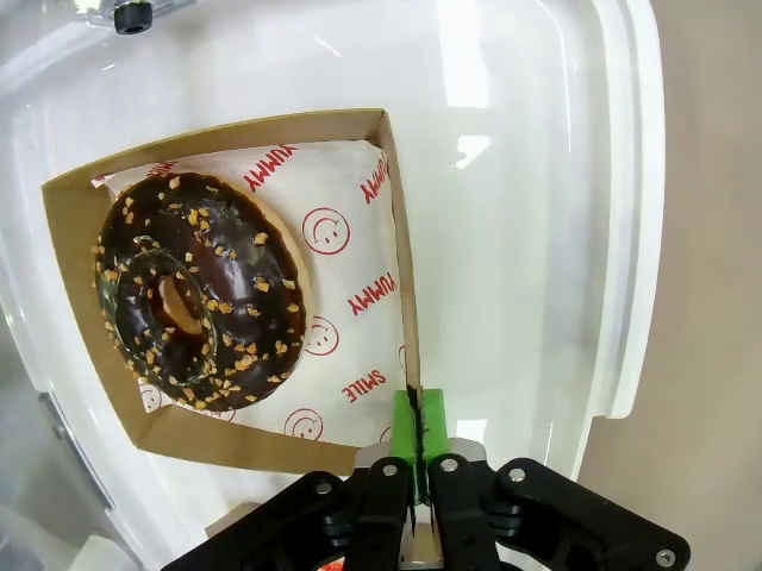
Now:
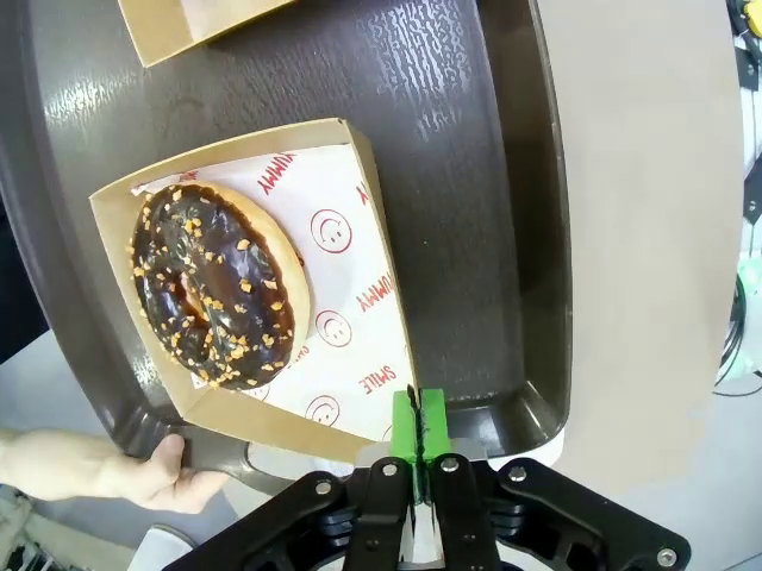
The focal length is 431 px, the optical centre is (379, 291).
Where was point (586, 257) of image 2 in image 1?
[667, 361]
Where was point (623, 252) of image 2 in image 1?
[737, 353]
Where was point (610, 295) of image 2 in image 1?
[690, 435]
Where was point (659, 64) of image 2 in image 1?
out of view
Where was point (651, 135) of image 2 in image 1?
out of view
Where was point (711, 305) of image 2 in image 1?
out of view
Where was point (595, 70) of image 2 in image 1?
out of view
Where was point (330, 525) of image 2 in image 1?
on the gripper
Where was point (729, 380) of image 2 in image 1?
out of view
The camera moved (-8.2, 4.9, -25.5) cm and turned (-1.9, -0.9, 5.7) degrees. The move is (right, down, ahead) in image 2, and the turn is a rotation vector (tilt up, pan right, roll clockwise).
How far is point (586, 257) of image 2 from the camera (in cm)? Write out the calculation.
Same point in image 1: (667, 361)
Lens distortion: too large to triangulate
Estimated depth: about 41.7 cm
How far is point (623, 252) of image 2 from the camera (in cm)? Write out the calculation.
Same point in image 1: (737, 353)
Lens distortion: too large to triangulate
Estimated depth: about 40.9 cm
